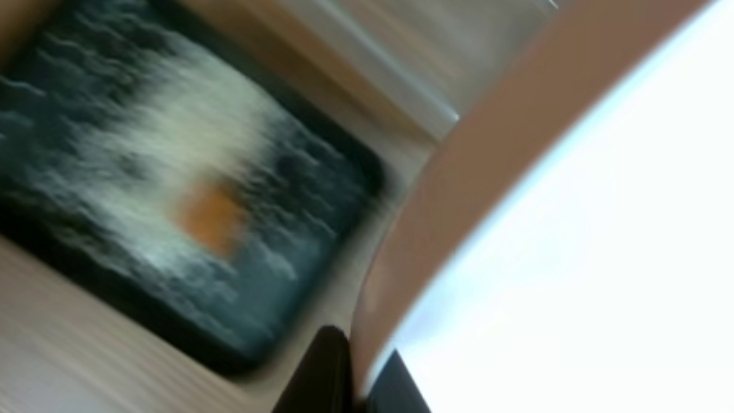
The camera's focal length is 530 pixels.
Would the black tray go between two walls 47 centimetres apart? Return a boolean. true
